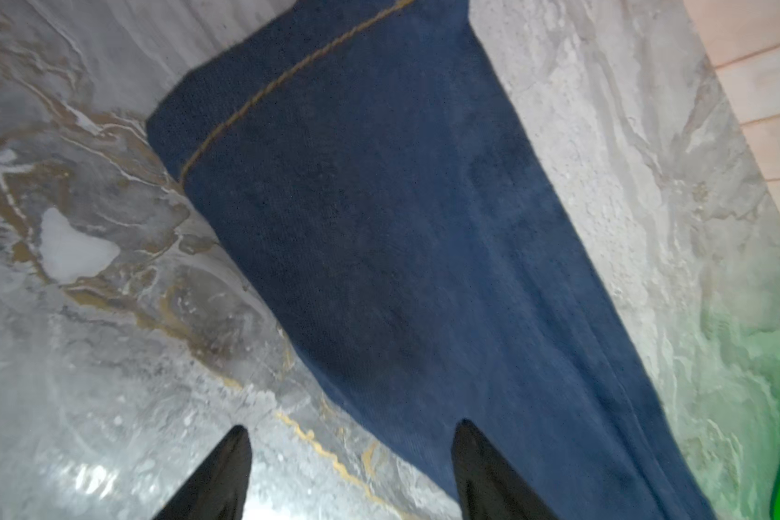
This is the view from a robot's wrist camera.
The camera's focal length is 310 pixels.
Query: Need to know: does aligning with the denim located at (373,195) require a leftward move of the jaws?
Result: nope
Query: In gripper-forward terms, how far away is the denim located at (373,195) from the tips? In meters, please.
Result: about 0.064 meters
